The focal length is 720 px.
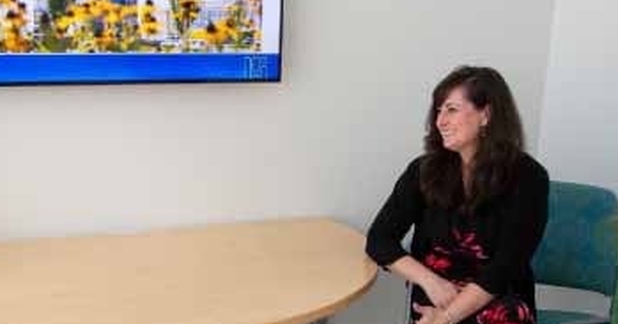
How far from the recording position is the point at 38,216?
237 cm

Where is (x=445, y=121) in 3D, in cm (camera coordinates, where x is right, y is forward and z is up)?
(39, 217, 12)

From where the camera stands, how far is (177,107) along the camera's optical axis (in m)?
2.51

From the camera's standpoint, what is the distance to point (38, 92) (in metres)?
2.29

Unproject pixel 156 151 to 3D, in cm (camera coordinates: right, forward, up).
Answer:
(-55, 250, 4)

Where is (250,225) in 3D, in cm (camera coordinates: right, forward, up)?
(-22, 262, -23)

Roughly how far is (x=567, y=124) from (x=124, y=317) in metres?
2.09

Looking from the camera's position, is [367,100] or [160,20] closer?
[160,20]

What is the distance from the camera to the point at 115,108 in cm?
241

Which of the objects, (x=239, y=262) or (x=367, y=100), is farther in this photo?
(x=367, y=100)

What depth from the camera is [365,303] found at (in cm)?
302

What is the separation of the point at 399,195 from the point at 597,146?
41.8 inches

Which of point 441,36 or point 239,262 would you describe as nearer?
point 239,262

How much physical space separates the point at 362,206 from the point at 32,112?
1.32 metres

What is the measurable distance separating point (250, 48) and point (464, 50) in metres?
0.93

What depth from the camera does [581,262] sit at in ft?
8.50

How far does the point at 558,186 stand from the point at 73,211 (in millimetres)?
1704

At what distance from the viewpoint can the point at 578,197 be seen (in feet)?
8.60

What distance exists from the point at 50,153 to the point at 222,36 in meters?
0.72

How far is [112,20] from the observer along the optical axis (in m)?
2.31

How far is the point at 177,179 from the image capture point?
2.55 meters
